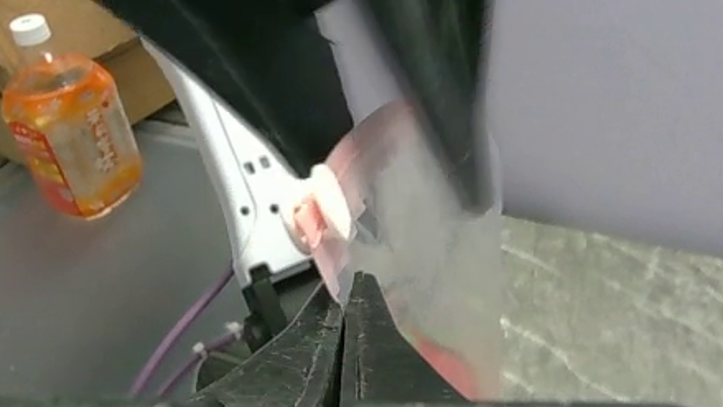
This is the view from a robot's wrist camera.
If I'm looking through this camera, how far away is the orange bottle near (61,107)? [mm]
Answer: The z-distance from the camera to the orange bottle near (61,107) is 607 millimetres.
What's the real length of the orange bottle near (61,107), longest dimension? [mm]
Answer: Based on the photo, the length of the orange bottle near (61,107) is estimated at 206 millimetres.
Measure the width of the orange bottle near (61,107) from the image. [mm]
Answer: The breadth of the orange bottle near (61,107) is about 107 millimetres.
